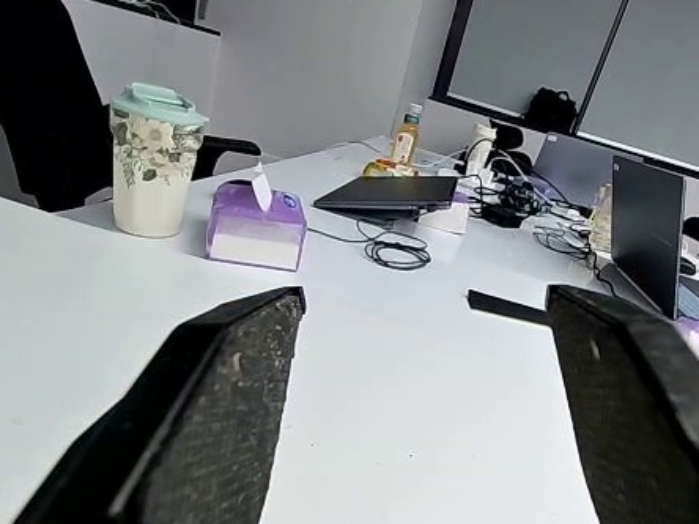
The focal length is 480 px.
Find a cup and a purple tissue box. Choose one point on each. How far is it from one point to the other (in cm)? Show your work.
Cup: pixel (156, 125), depth ~ 47.6 cm
Purple tissue box: pixel (247, 235), depth ~ 52.2 cm
Offset across the image ~ 13.0 cm
Depth offset = 52.2 - 47.6 = 4.6 cm
Straight-line distance = sqrt(offset across the image**2 + depth offset**2) = sqrt(13.0**2 + 4.6**2) = 13.8 cm
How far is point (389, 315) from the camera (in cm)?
52.1
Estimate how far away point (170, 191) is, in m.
0.515
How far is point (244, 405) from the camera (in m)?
0.074
